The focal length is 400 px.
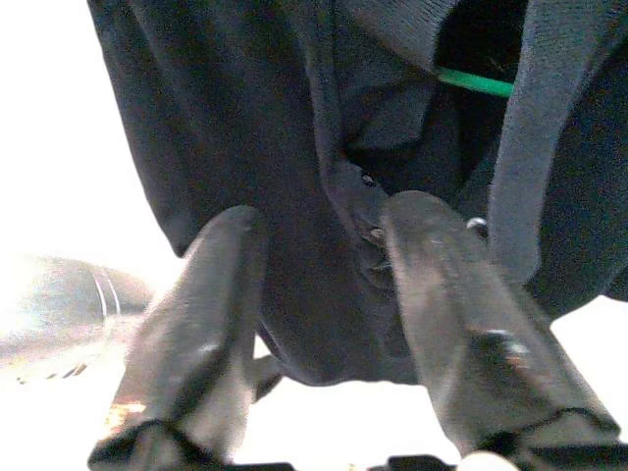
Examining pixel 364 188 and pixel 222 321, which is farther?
pixel 364 188

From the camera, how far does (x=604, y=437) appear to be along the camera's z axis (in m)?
0.061

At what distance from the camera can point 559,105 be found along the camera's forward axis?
0.118m

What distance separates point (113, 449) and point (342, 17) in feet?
0.442

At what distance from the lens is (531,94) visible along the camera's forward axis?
115mm

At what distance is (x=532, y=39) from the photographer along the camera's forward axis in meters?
0.110

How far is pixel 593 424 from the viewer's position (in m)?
0.062

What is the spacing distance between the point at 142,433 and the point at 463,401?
51 millimetres

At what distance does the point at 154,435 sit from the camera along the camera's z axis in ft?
0.206

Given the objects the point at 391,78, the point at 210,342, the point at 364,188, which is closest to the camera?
the point at 210,342

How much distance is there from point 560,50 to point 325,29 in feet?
0.233

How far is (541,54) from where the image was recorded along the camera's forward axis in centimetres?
11.0

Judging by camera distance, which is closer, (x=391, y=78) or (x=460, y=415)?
(x=460, y=415)

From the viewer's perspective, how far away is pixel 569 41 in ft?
0.366

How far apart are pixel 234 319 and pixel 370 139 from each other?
0.393ft

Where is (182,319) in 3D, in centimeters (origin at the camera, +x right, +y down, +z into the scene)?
(-2.1, 1.3, 6.0)

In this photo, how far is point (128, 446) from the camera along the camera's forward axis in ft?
0.204

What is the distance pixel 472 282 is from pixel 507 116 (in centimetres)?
7.7

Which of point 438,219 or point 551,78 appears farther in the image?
point 551,78

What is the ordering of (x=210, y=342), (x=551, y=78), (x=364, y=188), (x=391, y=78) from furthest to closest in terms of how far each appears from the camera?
(x=364, y=188) → (x=391, y=78) → (x=551, y=78) → (x=210, y=342)

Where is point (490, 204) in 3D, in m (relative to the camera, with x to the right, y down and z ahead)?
(0.059, -0.009, 0.139)

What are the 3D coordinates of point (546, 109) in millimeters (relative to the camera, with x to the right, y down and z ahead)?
(67, -36, 118)
